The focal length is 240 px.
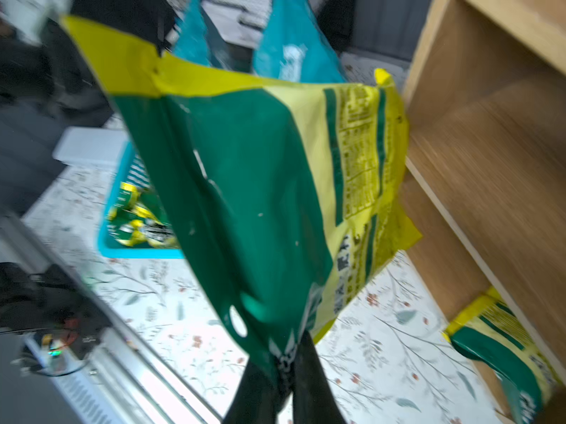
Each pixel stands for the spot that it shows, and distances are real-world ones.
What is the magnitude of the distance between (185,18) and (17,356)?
0.588 meters

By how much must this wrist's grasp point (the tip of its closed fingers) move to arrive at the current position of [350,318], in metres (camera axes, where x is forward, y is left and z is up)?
(0.272, -0.102, -0.104)

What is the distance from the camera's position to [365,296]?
0.374m

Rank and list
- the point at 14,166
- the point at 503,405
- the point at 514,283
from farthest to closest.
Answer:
the point at 14,166, the point at 503,405, the point at 514,283

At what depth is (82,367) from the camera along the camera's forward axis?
16.23 inches

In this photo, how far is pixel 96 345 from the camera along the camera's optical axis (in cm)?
42.2

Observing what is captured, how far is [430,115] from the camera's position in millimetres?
260

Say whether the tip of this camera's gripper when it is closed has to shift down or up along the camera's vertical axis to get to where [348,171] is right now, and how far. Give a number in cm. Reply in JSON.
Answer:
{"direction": "up", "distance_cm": 6.5}

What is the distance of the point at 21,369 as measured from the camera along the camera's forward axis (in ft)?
1.386

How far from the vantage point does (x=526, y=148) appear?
9.38 inches

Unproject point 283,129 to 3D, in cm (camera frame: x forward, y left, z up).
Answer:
(7.0, 0.0, 2.3)

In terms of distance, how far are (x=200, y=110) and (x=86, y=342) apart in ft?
1.732

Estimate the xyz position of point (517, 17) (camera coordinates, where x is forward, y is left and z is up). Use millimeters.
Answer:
(110, -112, 87)

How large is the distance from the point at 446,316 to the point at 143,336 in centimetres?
48.1

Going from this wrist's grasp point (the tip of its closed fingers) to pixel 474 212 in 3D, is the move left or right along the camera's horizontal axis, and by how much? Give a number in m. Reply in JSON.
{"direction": "right", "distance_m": 0.182}

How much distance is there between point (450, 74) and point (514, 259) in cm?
16.5

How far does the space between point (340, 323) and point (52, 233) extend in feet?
2.025

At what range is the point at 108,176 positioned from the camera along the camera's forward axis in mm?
548

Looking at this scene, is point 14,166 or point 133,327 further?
point 14,166

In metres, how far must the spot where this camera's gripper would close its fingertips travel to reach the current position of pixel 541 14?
0.181

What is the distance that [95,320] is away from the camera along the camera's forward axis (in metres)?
0.425

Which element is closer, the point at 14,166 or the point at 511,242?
the point at 511,242

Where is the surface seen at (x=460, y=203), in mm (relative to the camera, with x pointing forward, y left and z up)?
(231, -175, 8)

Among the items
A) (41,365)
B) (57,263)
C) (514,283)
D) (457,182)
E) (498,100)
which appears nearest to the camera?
(514,283)

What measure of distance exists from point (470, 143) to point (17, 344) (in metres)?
0.728

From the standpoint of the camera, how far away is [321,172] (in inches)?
3.43
